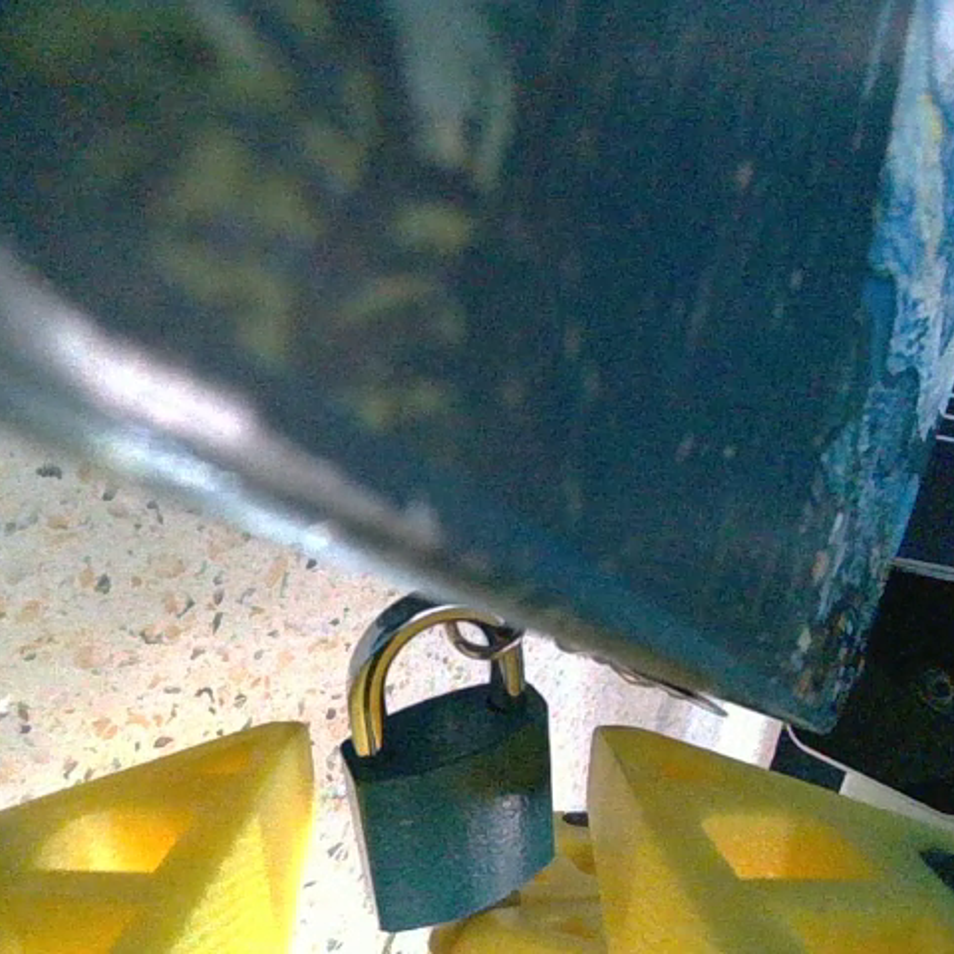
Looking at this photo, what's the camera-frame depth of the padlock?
3.3in
